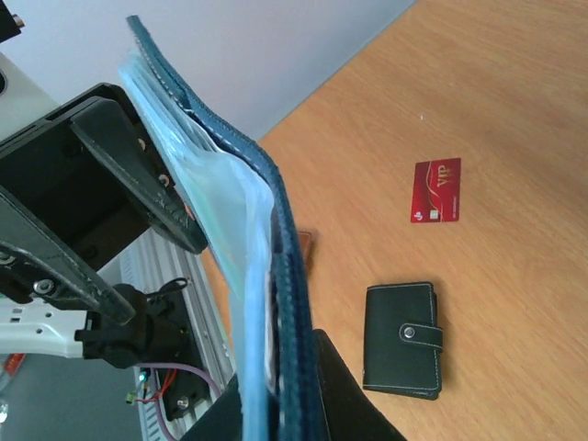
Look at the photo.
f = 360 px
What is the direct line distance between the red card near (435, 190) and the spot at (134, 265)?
53.4 centimeters
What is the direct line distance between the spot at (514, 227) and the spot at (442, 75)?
24.6 centimeters
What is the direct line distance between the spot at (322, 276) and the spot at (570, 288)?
25.0 centimeters
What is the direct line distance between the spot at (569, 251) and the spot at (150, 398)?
52.0 centimeters
